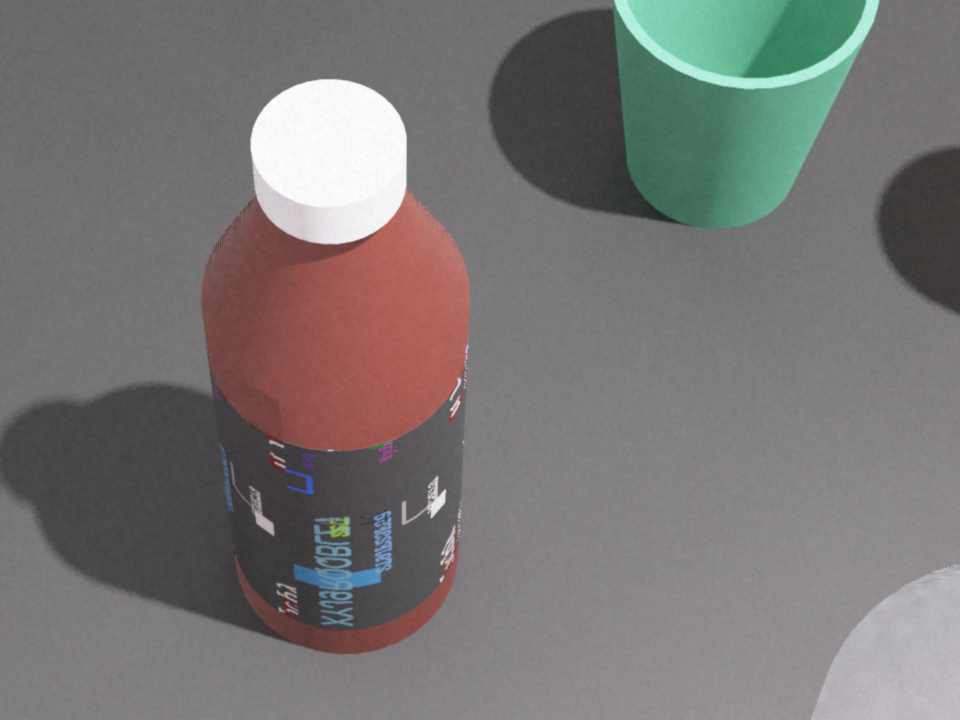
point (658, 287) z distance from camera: 68.6 cm.
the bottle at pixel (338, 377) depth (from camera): 51.5 cm.
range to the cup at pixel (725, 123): 64.0 cm.
